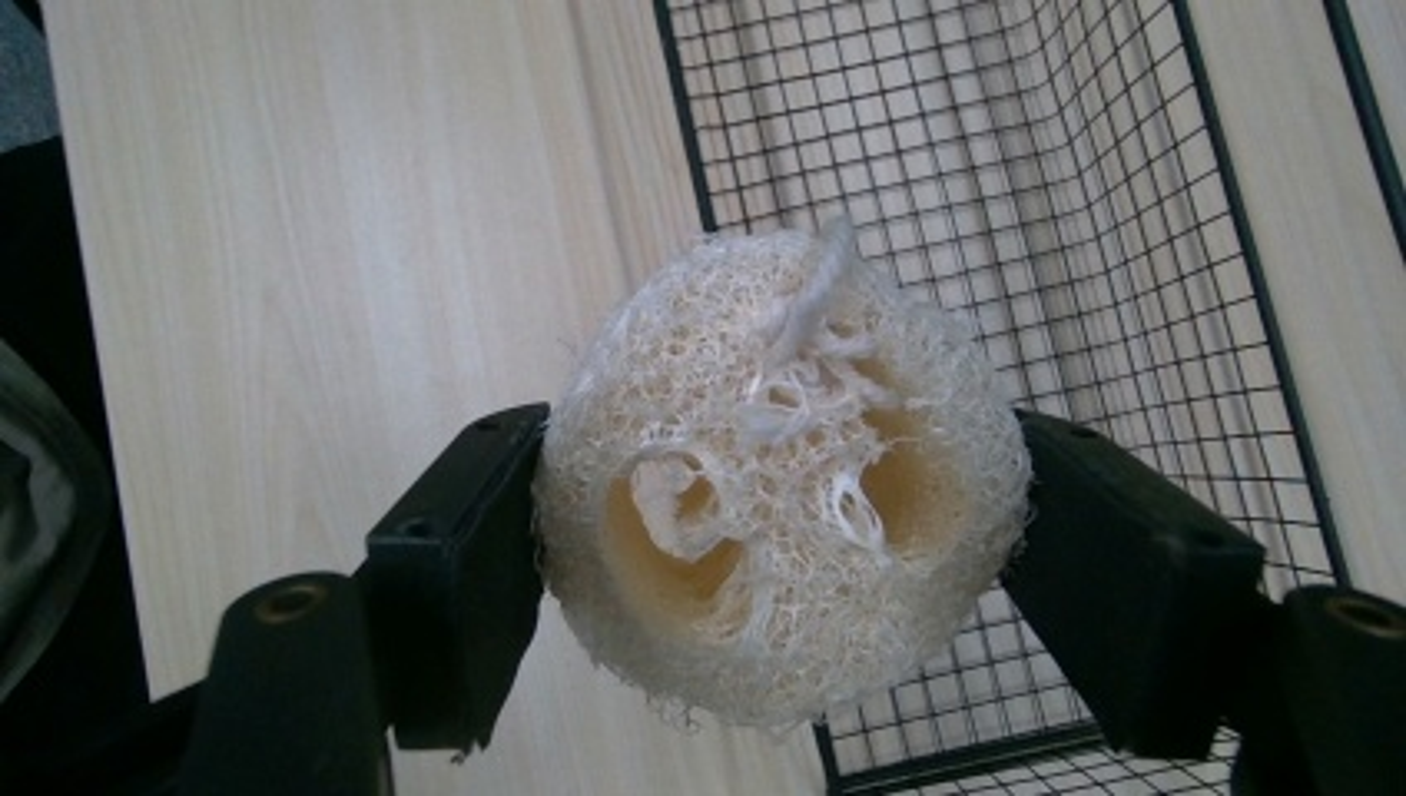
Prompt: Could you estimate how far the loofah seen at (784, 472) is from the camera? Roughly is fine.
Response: Roughly 7 cm from the viewpoint.

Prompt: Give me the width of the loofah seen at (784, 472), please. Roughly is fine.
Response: Best guess: 5 cm.

